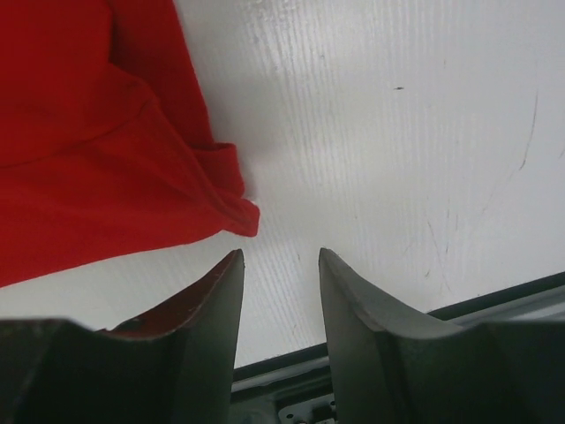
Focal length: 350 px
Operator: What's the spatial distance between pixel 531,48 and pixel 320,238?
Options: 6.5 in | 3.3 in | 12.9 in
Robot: 6.5 in
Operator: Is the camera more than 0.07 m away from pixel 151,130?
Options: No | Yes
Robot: Yes
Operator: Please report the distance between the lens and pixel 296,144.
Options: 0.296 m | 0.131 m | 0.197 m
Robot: 0.197 m
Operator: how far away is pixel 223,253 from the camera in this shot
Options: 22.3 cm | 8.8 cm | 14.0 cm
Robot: 22.3 cm
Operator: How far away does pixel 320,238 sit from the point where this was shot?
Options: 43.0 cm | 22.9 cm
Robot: 22.9 cm
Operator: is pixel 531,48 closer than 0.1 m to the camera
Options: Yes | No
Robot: No
